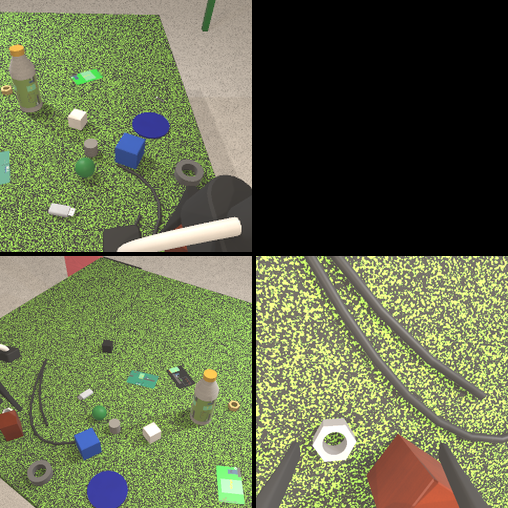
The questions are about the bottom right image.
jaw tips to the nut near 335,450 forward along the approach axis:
2.4 centimeters
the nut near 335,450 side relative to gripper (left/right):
left
